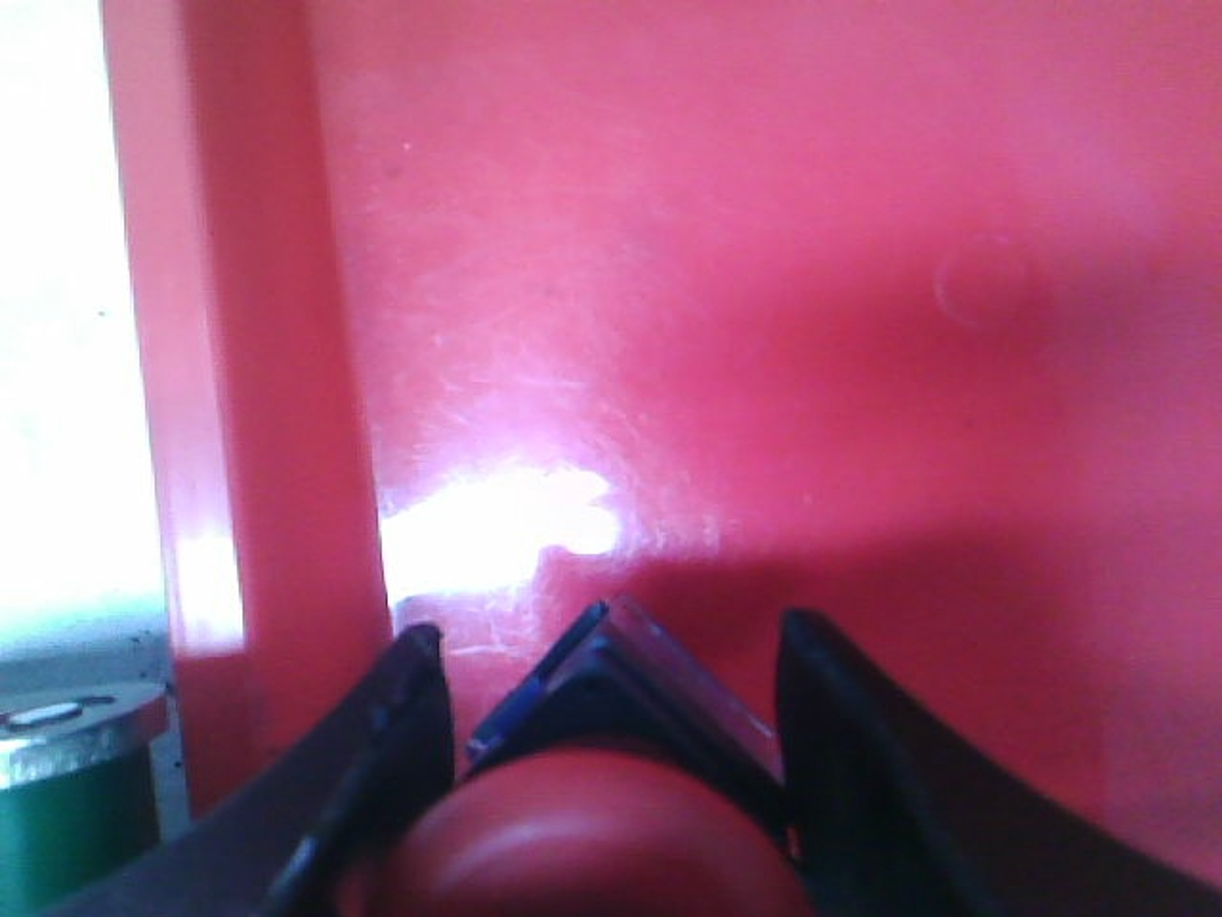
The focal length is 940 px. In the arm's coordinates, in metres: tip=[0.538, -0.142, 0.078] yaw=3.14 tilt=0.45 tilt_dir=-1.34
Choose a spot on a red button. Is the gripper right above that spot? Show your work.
Red button: at (583, 837)
Going straight down, the gripper lands at: (629, 694)
Error right in the picture ≈ -0.001 m
Error up in the picture ≈ -0.007 m
Picture right, in the arm's axes = (cos(yaw), sin(yaw)) = (cos(3.14), sin(3.14)) = (-1.000, 0.002)
Picture up, in the arm's axes = (-sin(yaw), cos(yaw)) = (-0.002, -1.000)
Move = error right * picture right + error up * picture up = -0.001 * (-1.000, 0.002) + (-0.007) * (-0.002, -1.000) = (0.001, 0.007) m
Goal = tip + move = (0.538, -0.142) + (0.001, 0.007) = (0.539, -0.135) m
Length of the move = sqrt(0.001^2 + 0.007^2) = 0.007 m
Lined up (within 0.02 m)? 0.007 < 0.02, so yes
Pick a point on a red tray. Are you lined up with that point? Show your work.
Red tray: at (766, 289)
Going straight down, the gripper lands at: (629, 694)
Error right in the picture ≈ 0.021 m
Error up in the picture ≈ 0.061 m
Picture right, in the arm's axes = (cos(yaw), sin(yaw)) = (cos(3.14), sin(3.14)) = (-1.000, 0.002)
Picture up, in the arm's axes = (-sin(yaw), cos(yaw)) = (-0.002, -1.000)
Move = error right * picture right + error up * picture up = 0.021 * (-1.000, 0.002) + 0.061 * (-0.002, -1.000) = (-0.021, -0.061) m
Goal = tip + move = (0.538, -0.142) + (-0.021, -0.061) = (0.517, -0.203) m
Length of the move = sqrt((-0.021)^2 + (-0.061)^2) = 0.065 m
Lined up (within 0.02 m)? 0.065 >= 0.02, so no
